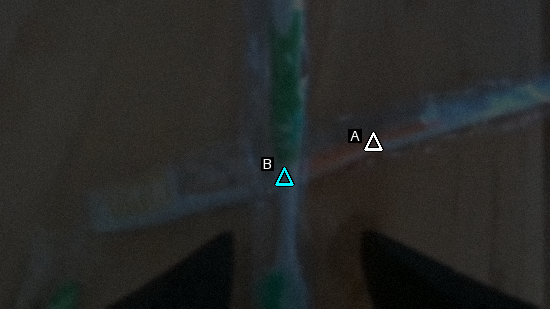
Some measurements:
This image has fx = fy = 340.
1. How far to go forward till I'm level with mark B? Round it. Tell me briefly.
Looks like 2 centimetres.
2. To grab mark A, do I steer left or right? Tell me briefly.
For mark A, it's right.
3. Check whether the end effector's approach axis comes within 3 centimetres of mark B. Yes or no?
Yes
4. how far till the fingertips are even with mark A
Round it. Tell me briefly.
Close to 3 centimetres.
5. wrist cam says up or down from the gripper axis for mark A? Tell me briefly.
Up in the wrist-cam view.
